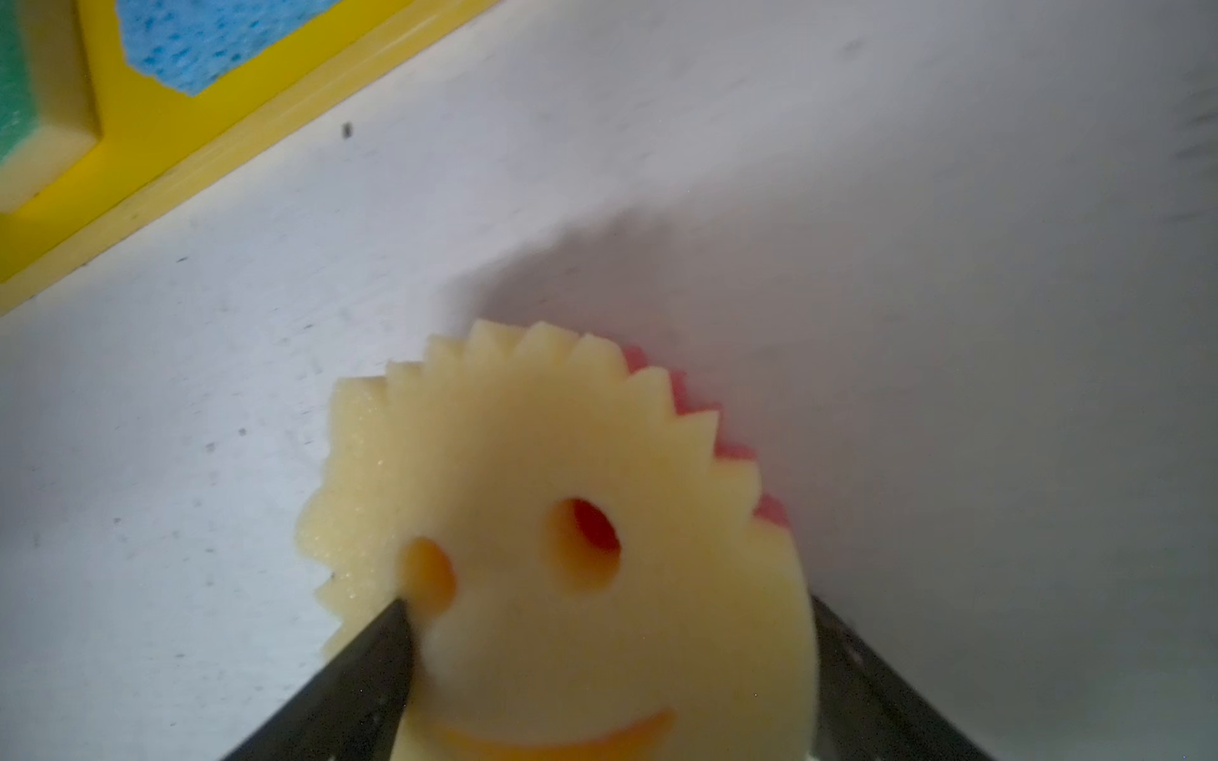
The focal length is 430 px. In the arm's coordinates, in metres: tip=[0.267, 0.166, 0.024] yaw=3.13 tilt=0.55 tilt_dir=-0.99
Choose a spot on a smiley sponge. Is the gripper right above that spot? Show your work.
Smiley sponge: pixel (527, 460)
Going straight down, the gripper lands at: (608, 619)
Offset right in the picture ≈ -0.009 m
Offset up in the picture ≈ 0.036 m
Picture right, in the arm's axes = (cos(yaw), sin(yaw)) = (cos(3.13), sin(3.13)) = (-1.000, 0.012)
Picture up, in the arm's axes = (-sin(yaw), cos(yaw)) = (-0.012, -1.000)
Move = offset right × picture right + offset up × picture up = -0.009 × (-1.000, 0.012) + 0.036 × (-0.012, -1.000) = (0.009, -0.036) m
Target = tip + move = (0.267, 0.166) + (0.009, -0.036) = (0.276, 0.130) m
Distance to move = √(0.009² + (-0.036)²) = 0.037 m
Lined up (within 0.02 m)? 0.037 ≥ 0.02, so no
